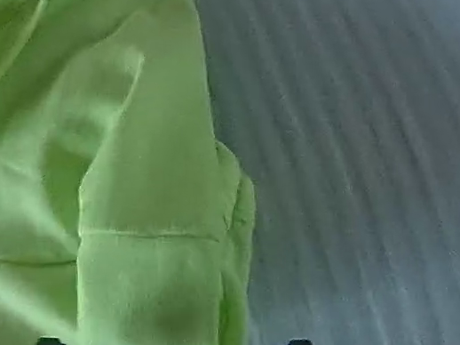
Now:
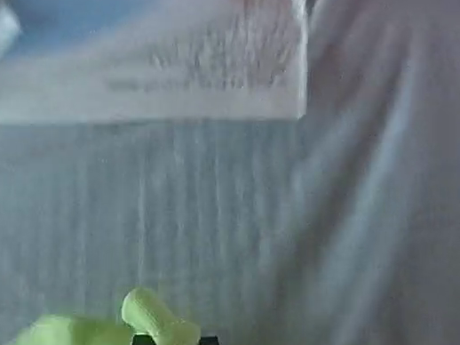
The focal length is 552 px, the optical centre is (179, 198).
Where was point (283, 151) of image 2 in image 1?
out of view
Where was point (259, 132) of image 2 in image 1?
out of view
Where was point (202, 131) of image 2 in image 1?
out of view
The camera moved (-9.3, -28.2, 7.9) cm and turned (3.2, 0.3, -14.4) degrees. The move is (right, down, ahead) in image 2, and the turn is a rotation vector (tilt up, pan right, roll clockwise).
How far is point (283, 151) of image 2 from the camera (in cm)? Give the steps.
In image 1: out of view, so can't triangulate
Estimated depth ≈ 24.9 cm
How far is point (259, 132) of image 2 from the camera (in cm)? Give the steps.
In image 1: out of view, so can't triangulate
Estimated depth ≈ 25.4 cm
